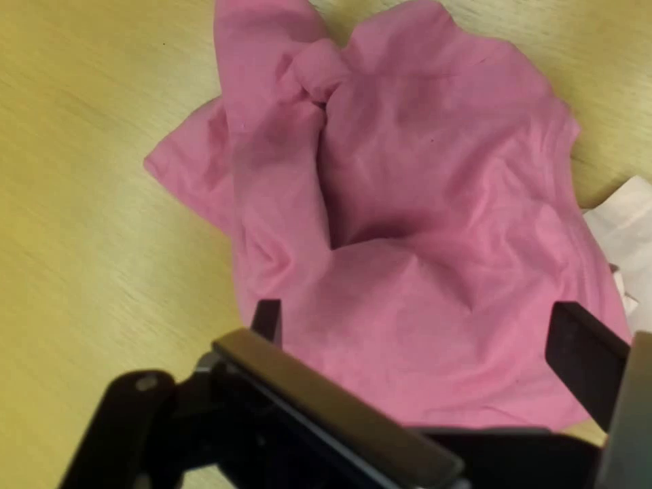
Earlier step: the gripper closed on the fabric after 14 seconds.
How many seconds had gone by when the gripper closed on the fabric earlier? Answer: It closed on the fabric after 14 seconds.
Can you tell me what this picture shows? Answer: A crumpled pink cloth lies on a wooden surface in front of a dark gripper, with part of something whitish at the right edge.
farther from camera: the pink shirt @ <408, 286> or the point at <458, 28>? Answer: The point at <458, 28>.
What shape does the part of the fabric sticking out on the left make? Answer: A pointed, triangular corner
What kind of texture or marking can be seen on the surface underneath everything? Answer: A light wood grain
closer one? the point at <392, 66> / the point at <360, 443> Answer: The point at <360, 443>.
